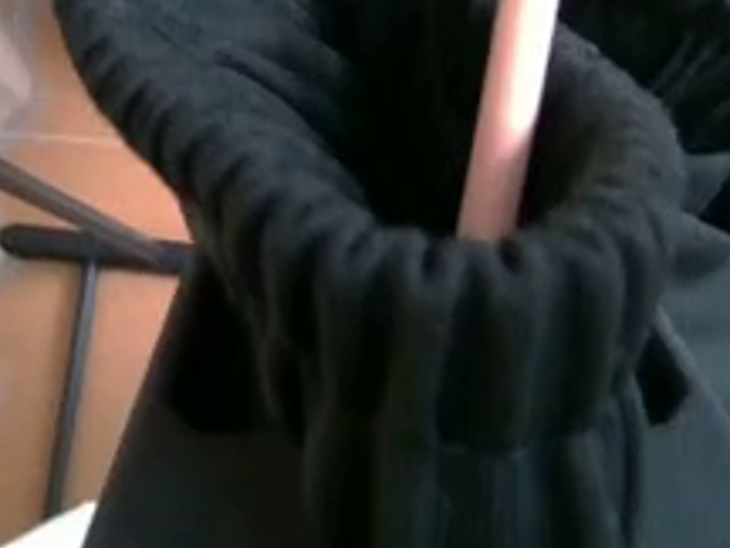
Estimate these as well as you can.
Tell me the distance from the camera to the spot at 140,208. (Unit: meters)
Answer:
1.30 metres, roughly.
How much distance separates the camera from the spot at 133,201, in meters?
Answer:
Maybe 1.30 metres.
At what distance from the camera does the spot at 72,451 appear, in meters?
Answer:
It's about 1.27 metres away.
I want to know how far the spot at 82,482 is from the camera. (Unit: meters)
Answer:
1.27 metres, roughly.
How far is the spot at 72,451 from the spot at 140,208, in meters?
Answer:
They're about 0.29 metres apart.
